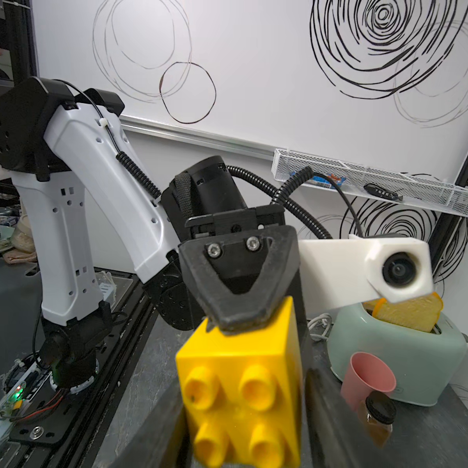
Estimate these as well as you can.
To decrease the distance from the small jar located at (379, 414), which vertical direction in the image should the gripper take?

down

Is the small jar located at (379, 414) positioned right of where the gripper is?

yes

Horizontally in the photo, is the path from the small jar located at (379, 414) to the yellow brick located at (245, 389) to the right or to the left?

left

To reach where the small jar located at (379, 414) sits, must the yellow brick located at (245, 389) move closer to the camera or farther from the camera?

farther

